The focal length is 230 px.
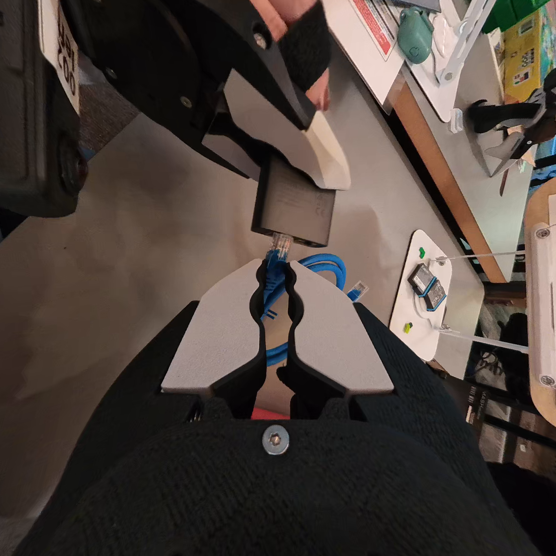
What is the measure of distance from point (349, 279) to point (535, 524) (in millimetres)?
1665

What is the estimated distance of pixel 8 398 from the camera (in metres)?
0.165

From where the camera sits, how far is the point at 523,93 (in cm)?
54.9

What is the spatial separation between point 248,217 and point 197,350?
0.211 meters

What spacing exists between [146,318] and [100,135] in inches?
34.71

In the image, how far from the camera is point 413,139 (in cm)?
40.3

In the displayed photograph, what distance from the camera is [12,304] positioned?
16.6cm

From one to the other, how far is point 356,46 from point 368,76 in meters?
0.035

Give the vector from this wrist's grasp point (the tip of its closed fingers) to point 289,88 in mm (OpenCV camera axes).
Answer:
(5, -73, -45)

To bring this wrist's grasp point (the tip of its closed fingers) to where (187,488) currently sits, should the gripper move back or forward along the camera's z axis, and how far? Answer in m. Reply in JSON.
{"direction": "back", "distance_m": 0.101}

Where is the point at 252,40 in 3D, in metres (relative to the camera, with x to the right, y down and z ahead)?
(-0.009, -0.087, 0.086)

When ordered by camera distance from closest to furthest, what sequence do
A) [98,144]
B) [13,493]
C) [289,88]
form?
[289,88], [13,493], [98,144]

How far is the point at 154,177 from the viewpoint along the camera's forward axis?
21.4cm

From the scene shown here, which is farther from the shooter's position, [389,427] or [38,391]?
[38,391]

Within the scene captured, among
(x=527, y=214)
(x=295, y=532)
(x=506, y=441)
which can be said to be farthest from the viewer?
(x=506, y=441)

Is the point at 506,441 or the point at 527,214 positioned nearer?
the point at 527,214

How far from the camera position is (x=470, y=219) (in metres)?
0.480

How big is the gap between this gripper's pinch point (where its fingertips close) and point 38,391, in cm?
20.2

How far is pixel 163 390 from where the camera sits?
6.4 centimetres

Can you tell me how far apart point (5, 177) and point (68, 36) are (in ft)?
0.241

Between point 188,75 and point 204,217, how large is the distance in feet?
0.469

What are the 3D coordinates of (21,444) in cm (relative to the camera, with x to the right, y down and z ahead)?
(-18.5, 12.0, 16.8)

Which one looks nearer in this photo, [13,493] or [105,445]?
[105,445]

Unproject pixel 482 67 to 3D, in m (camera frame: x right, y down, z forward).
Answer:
(0.439, -0.452, 0.502)

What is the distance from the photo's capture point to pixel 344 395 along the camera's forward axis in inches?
2.47

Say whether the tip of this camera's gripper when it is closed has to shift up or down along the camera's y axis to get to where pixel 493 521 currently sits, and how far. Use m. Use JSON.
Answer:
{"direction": "down", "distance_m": 0.052}

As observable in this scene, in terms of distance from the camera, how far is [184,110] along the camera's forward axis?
0.126 metres
